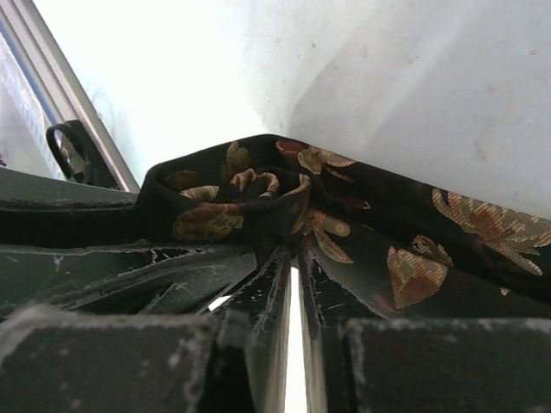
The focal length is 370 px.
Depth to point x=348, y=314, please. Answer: I'd estimate 7.8 cm.
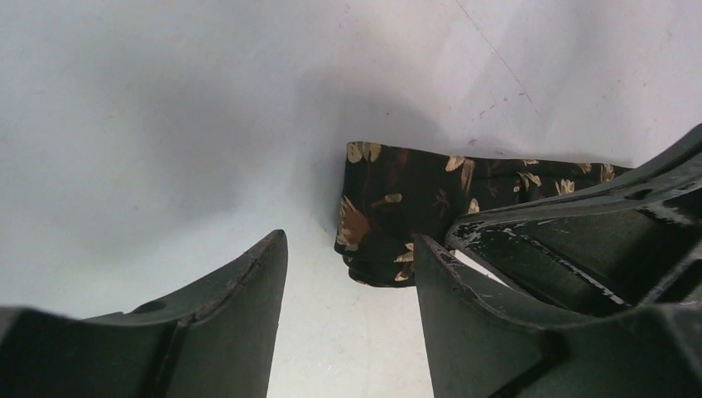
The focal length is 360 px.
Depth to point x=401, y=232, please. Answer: I'd estimate 17.5 cm.
